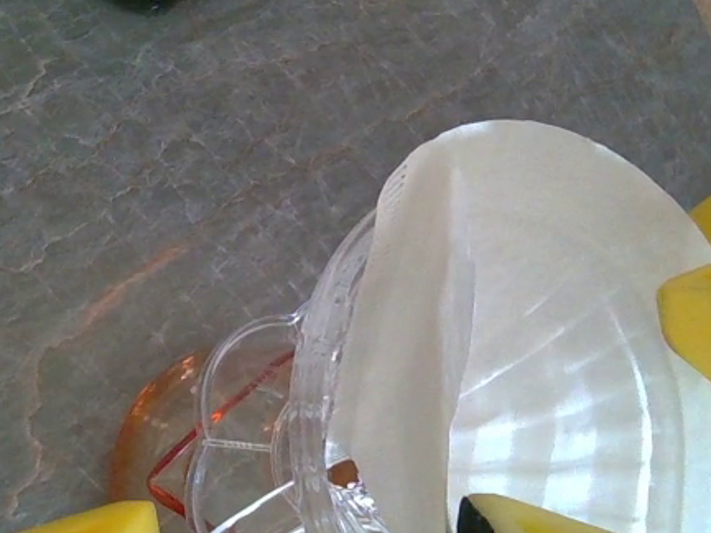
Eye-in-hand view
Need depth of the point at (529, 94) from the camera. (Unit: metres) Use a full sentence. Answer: Seen from the camera, the point at (529, 94) lies at a depth of 0.435m.
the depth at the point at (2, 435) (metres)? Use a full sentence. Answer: The point at (2, 435) has a depth from the camera of 0.216m.
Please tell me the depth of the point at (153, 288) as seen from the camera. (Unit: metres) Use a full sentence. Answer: In this image, the depth of the point at (153, 288) is roughly 0.262m.
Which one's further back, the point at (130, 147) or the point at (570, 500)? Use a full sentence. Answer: Depth comparison of the point at (130, 147) and the point at (570, 500): the farther is the point at (130, 147).
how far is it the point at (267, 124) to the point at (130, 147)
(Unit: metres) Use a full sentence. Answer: The distance from the point at (267, 124) to the point at (130, 147) is 0.071m.
